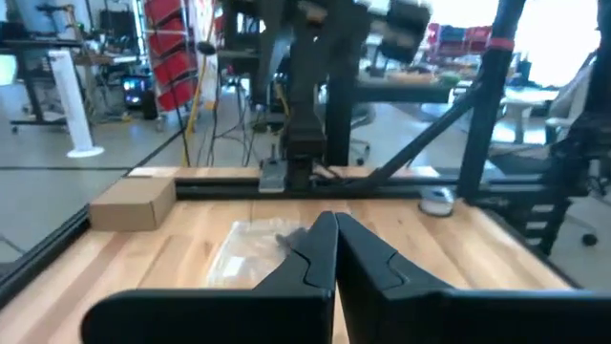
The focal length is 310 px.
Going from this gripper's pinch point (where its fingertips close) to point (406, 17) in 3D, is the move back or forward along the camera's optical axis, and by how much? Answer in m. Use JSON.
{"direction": "forward", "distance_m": 0.129}

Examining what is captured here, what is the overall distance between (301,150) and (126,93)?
3879 mm

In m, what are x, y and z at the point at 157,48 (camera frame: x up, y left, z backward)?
(1.361, 1.624, -3.303)

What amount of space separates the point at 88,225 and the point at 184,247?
0.184 m

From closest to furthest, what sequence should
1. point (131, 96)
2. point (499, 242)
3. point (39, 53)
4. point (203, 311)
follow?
point (203, 311) < point (499, 242) < point (39, 53) < point (131, 96)

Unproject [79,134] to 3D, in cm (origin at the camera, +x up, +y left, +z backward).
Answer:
(37.0, 208.3, -279.5)

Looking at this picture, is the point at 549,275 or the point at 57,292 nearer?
the point at 57,292

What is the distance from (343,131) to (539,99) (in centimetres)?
243.7

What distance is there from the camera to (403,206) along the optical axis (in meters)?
0.621

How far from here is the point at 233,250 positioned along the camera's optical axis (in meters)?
0.469

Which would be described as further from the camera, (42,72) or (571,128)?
(42,72)

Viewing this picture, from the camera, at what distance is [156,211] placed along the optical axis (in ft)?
1.695

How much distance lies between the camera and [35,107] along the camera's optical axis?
10.715 ft

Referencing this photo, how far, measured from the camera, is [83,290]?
39.1cm

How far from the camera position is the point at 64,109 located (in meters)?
2.694

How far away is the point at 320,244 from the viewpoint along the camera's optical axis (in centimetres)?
7.9

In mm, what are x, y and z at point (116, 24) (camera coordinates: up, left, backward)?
(1817, 2308, -3697)

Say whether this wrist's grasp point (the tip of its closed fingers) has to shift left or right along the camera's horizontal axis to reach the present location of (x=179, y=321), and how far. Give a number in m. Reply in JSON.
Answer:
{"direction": "left", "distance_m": 0.025}

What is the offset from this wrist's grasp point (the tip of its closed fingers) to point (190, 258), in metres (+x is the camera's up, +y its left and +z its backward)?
(-0.104, 0.183, -0.345)

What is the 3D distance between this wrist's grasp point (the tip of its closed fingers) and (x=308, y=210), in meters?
0.487

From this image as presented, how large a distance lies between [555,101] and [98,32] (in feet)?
14.636

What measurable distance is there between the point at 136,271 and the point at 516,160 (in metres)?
1.817

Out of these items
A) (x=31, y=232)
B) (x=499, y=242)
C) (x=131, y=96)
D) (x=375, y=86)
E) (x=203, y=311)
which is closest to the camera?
(x=203, y=311)

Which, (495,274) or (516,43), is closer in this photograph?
(495,274)

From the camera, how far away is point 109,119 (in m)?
3.773

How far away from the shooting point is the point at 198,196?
618 millimetres

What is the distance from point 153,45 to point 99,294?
3.578 m
